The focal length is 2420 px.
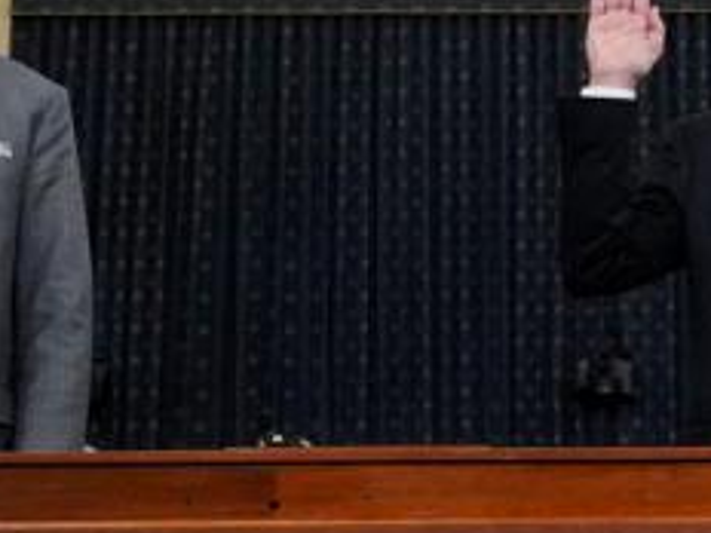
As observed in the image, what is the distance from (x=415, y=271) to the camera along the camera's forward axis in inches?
298

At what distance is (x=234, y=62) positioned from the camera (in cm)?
775

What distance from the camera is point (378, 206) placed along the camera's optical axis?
7644 millimetres

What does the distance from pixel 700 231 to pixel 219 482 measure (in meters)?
0.91

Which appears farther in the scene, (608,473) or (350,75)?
(350,75)

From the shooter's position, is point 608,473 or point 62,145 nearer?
point 608,473

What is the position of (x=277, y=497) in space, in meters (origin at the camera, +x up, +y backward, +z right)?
(-0.17, -1.73, -0.06)

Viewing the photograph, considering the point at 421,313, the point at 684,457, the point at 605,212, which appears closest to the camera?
the point at 684,457

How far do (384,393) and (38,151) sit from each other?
501cm

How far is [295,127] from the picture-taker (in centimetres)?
771

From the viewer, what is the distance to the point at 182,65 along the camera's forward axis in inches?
306

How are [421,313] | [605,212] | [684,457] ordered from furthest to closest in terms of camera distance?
1. [421,313]
2. [605,212]
3. [684,457]

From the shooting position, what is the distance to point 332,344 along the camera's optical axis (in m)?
7.55

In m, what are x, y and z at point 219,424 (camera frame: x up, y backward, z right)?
(-0.49, -7.52, -0.42)

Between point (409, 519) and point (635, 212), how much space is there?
0.83 m

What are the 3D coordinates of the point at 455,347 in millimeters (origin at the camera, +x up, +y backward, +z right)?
(-253, -7522, 310)

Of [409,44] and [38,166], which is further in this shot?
[409,44]

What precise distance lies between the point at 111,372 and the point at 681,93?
200 cm

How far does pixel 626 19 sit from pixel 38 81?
0.65 metres

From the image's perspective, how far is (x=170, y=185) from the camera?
25.2ft

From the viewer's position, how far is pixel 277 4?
25.2 ft

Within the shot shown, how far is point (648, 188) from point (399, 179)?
5.15 m

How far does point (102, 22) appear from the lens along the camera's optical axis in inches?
307
